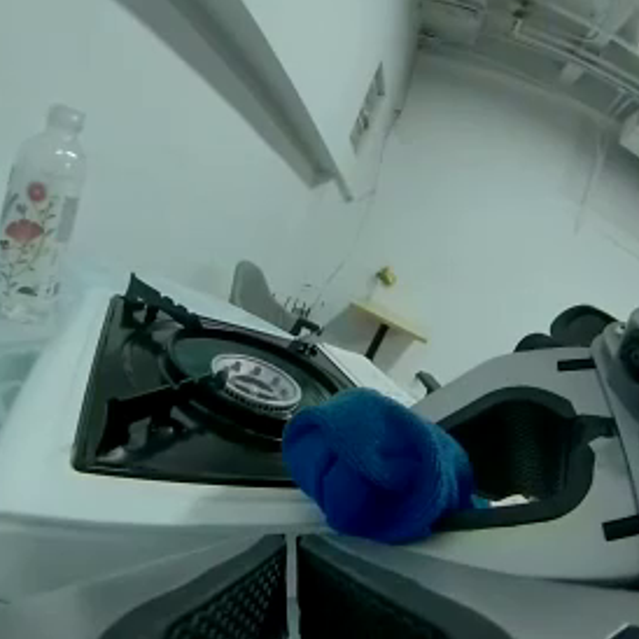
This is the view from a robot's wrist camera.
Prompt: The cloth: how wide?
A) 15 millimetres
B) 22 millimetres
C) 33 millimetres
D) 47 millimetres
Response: D

